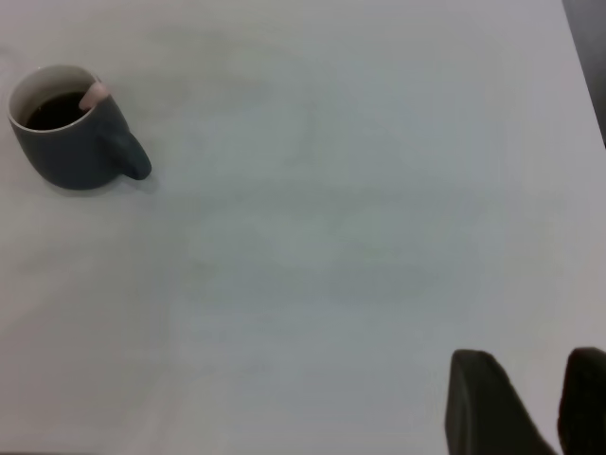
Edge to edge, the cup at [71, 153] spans 0.095 m.
